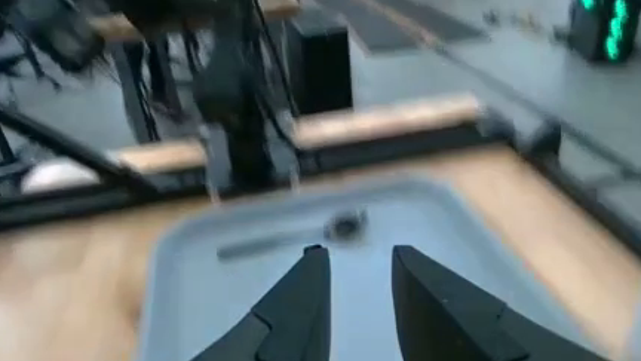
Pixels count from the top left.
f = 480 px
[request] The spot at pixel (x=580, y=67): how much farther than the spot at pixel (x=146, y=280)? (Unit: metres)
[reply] 2.71 metres
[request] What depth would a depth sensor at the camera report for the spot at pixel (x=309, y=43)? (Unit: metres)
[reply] 2.30 metres
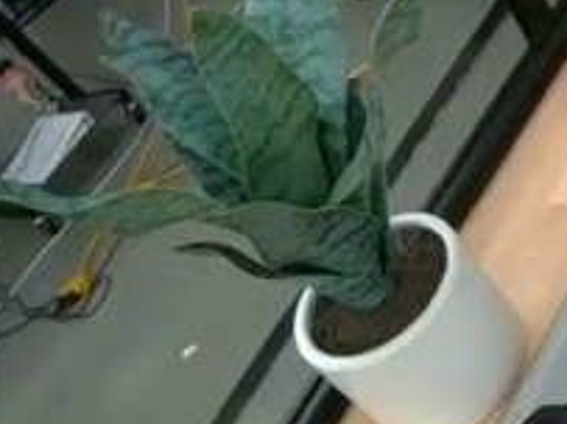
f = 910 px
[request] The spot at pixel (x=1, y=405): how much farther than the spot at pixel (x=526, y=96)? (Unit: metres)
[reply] 2.03 metres
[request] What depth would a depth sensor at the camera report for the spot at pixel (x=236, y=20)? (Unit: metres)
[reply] 0.34 metres
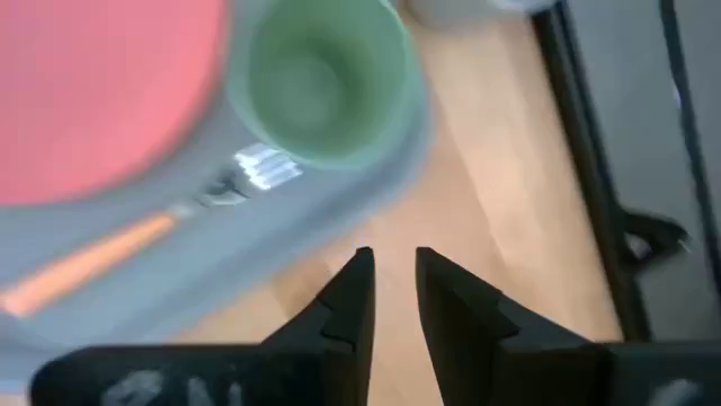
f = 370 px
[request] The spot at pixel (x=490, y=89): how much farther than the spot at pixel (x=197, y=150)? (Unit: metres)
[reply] 0.05 metres
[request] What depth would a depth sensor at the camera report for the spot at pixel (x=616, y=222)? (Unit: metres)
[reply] 0.35 metres
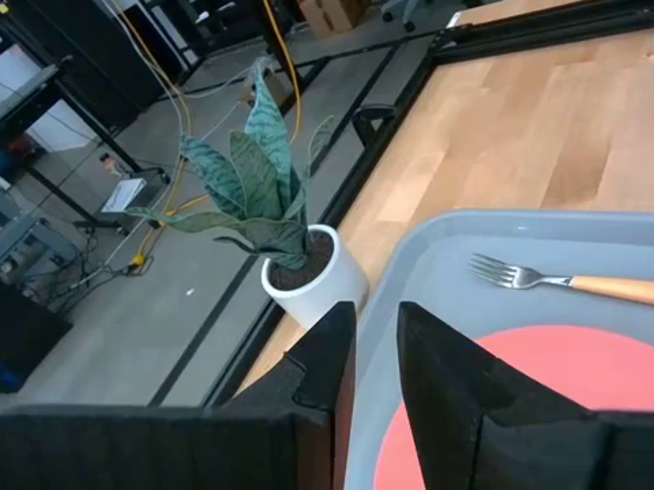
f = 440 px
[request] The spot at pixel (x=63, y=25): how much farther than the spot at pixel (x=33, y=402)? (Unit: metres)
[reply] 1.20 metres
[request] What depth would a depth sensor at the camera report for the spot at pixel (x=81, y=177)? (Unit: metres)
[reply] 3.66 metres
